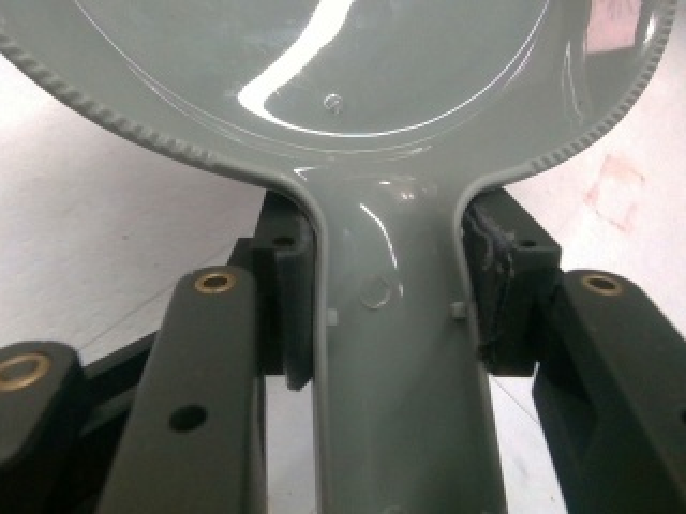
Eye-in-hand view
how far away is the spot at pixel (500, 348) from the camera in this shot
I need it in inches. That's 3.2 inches.
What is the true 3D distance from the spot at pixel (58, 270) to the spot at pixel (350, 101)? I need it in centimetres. I'd say 12.5 centimetres.
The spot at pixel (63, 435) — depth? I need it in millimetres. 55 millimetres from the camera.
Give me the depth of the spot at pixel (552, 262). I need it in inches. Estimated at 3.0 inches.
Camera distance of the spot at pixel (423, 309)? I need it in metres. Depth: 0.088 metres.
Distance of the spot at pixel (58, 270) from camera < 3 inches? no
